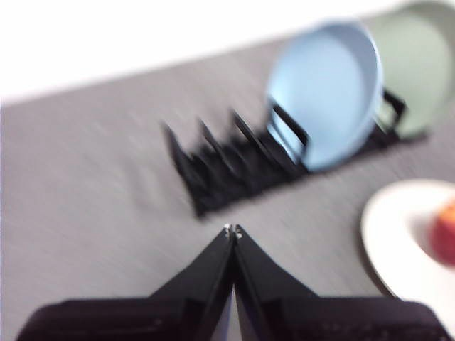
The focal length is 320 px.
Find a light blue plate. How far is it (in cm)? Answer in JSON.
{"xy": [325, 81], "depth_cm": 47.3}
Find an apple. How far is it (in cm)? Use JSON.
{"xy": [443, 231], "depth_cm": 34.9}
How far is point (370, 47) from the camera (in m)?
0.396
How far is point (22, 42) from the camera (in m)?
0.641
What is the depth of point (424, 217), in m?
0.417
